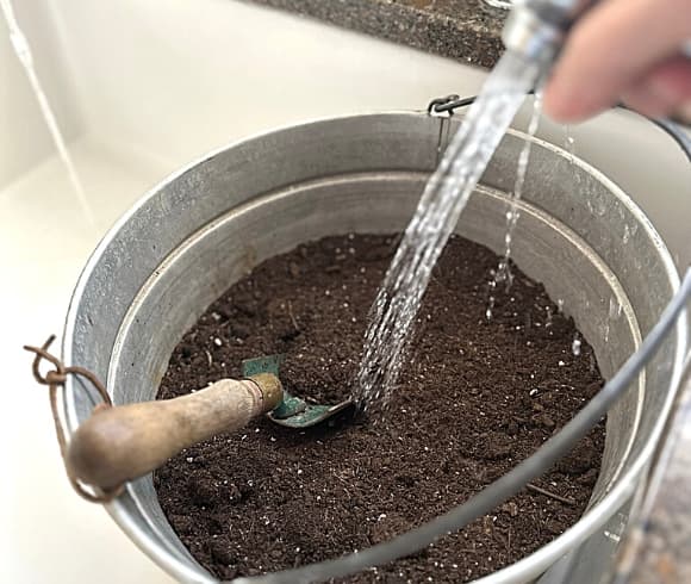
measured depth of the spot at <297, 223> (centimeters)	78.0
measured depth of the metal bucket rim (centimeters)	52.1
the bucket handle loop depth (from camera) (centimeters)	55.8
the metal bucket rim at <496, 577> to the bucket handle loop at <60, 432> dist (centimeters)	21.4
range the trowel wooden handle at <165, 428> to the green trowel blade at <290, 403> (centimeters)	15.0
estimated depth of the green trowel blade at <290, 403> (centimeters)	69.5
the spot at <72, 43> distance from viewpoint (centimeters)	90.1
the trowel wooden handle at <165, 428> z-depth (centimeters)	55.5
